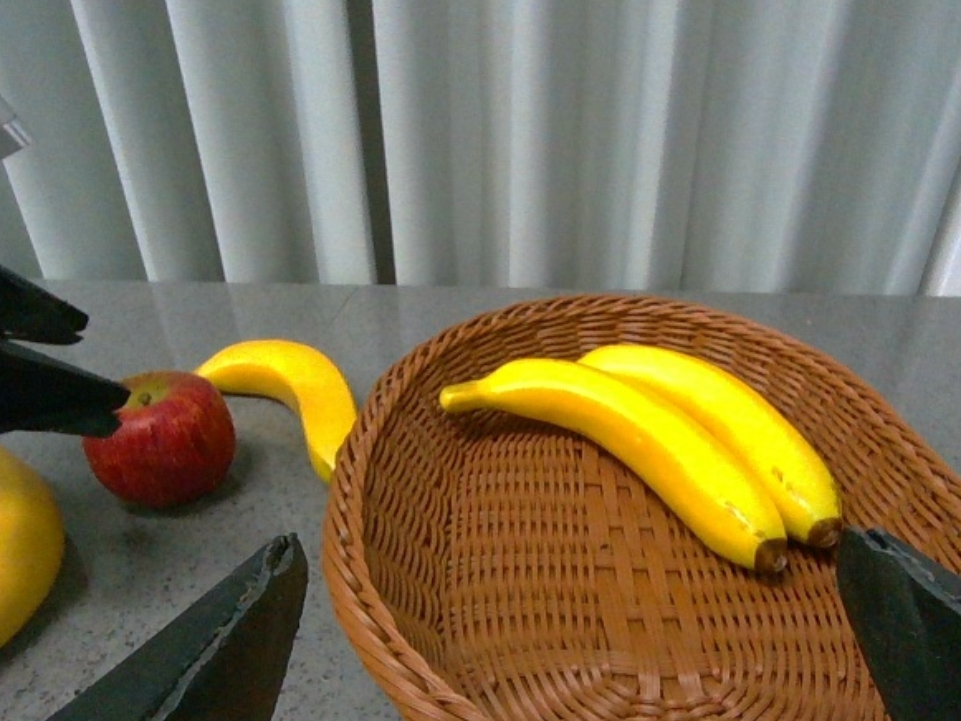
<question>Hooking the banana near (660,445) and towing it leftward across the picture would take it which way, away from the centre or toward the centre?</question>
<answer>toward the centre</answer>
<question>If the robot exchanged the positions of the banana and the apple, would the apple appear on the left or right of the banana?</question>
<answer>right</answer>
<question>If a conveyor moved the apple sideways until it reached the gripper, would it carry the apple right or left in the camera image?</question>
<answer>right</answer>
